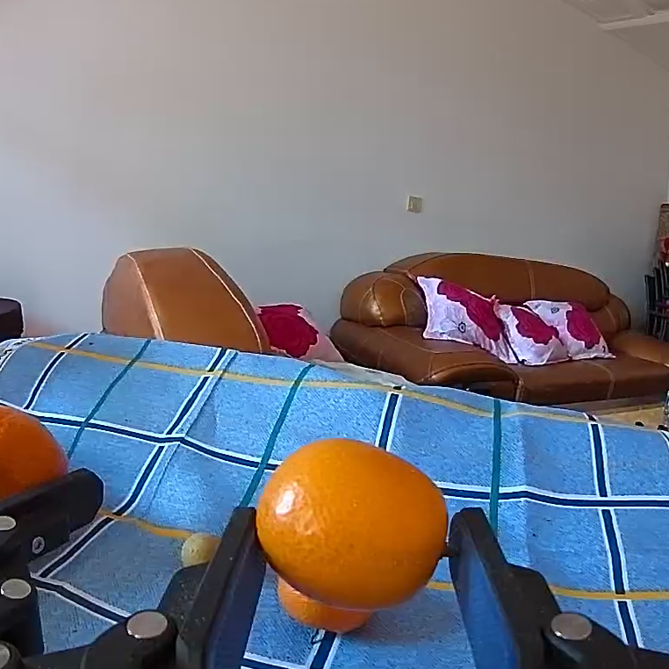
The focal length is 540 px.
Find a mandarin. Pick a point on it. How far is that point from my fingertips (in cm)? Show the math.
Where the fingertips would meet: at (358, 530), depth: about 12.9 cm
Mandarin: at (349, 524), depth: about 9.9 cm
Ahead = object depth - fingertip depth = 9.9 - 12.9 = -3.0 cm
Right of the fingertips: about -0.2 cm
Down from the fingertips: about -1.0 cm
Distance = sqrt(ahead^2 + right^2 + down^2) = sqrt((-3.0)^2 + (-0.2)^2 + (-1.0)^2) = 3.2 cm
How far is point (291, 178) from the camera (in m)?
2.525
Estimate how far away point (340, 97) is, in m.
2.502
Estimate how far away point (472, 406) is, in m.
0.394
